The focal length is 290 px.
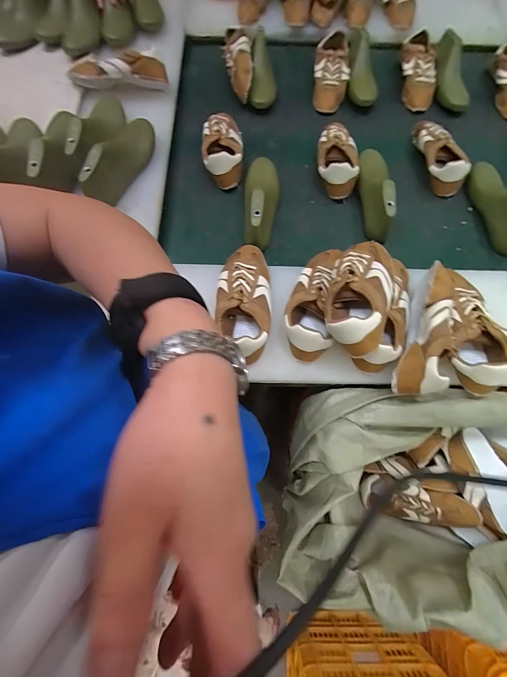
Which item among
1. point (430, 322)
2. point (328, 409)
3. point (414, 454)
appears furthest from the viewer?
point (414, 454)

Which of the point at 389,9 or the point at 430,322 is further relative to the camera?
the point at 389,9

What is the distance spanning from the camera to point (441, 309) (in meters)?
0.48

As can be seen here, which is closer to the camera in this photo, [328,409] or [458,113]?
[328,409]

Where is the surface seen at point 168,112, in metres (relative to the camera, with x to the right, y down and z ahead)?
(-0.225, -0.599, 0.765)

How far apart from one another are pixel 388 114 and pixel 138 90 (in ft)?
2.24

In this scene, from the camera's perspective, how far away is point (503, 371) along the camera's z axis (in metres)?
0.46

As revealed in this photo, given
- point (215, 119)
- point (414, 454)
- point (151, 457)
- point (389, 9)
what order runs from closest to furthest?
point (151, 457), point (414, 454), point (215, 119), point (389, 9)

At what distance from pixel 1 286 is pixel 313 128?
941mm

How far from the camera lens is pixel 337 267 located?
0.53 metres

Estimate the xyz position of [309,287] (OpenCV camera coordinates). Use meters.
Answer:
(0.104, -0.093, 0.530)

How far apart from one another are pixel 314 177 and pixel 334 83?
1.104 ft

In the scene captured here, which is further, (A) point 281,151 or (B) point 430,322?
(A) point 281,151

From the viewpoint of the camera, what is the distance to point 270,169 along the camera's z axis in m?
0.70

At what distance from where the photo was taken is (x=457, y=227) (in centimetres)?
71.5

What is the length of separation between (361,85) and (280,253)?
556 mm

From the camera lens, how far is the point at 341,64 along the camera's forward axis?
2.681 ft

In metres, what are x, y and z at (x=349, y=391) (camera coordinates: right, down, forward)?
(0.184, 0.102, 0.552)

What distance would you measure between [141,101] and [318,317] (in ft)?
2.39

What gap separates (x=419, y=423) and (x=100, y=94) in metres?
1.04

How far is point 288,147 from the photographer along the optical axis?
824 millimetres

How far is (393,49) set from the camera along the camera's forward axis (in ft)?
2.90

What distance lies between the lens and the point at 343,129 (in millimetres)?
731
